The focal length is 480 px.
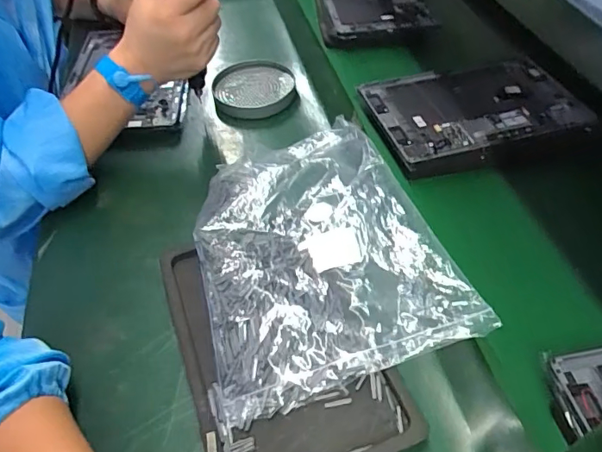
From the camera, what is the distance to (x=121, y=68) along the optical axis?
51.3cm

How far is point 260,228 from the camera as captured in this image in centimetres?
47.8

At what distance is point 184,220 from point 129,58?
18.5cm

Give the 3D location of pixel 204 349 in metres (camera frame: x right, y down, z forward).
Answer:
(-0.082, 0.105, 0.411)

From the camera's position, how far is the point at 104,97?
0.537 metres

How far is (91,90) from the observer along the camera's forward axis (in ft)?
1.716

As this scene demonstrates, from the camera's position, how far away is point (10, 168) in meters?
0.490

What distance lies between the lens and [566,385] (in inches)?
14.62

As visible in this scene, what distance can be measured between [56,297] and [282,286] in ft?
0.736

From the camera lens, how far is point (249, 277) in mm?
431

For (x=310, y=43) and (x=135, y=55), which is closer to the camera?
(x=135, y=55)

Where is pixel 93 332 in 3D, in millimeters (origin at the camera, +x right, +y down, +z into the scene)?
(-189, 97, 441)

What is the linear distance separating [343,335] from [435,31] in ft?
1.798

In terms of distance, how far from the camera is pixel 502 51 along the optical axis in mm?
676

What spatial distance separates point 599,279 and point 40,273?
0.610m

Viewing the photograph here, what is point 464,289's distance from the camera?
416mm

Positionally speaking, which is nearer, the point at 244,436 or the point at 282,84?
the point at 244,436

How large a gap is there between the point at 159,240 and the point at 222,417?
0.689 feet

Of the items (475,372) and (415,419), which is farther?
(475,372)

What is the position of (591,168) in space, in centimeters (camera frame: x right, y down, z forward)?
(33.9, -6.7, 56.4)

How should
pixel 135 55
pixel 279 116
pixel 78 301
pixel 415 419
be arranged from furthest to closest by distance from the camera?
pixel 279 116, pixel 135 55, pixel 78 301, pixel 415 419

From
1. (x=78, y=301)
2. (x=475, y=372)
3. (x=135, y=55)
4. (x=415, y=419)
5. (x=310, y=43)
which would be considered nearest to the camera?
(x=415, y=419)

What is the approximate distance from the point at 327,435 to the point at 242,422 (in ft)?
0.212
